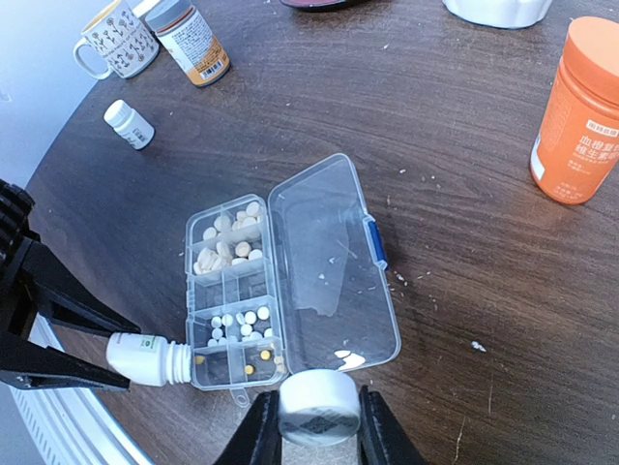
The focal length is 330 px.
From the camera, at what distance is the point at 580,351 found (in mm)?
134

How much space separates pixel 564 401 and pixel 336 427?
0.145 metres

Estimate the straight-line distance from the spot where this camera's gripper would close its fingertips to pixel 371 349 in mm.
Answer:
91

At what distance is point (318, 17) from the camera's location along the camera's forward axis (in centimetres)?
34.4

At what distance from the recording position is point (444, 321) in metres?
0.171

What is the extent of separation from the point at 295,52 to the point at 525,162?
0.842 ft

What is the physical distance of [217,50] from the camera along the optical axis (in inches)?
12.71

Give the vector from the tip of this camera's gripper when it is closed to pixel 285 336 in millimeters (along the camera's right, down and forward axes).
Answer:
(-19, 9, 96)

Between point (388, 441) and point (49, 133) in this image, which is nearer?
point (388, 441)

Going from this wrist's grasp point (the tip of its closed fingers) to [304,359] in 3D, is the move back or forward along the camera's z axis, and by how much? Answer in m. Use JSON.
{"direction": "forward", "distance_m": 0.094}

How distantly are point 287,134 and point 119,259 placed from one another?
196 millimetres

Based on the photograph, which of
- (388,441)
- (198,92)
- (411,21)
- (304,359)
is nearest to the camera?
(388,441)

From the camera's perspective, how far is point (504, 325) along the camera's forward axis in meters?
0.158

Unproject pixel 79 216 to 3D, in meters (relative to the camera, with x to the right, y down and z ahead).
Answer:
(-0.288, -0.017, 0.332)

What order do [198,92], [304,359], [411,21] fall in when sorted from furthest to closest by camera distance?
[198,92] → [411,21] → [304,359]

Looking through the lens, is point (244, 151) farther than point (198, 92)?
No

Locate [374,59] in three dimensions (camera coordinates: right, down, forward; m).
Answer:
(0.057, -0.160, 0.278)

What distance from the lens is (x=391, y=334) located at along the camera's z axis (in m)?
0.177

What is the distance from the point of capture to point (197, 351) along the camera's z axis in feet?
0.658

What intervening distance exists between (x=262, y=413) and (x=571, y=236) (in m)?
0.198

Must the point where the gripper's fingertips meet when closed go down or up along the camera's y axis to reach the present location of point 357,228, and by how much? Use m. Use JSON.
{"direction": "up", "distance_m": 0.056}

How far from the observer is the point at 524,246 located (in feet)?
0.561

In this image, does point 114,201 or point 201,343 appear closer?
point 201,343

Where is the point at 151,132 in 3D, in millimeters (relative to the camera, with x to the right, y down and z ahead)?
(-189, -113, 338)

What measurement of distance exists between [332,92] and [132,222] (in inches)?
8.94

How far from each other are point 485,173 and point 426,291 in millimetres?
90

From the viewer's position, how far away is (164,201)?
0.933 feet
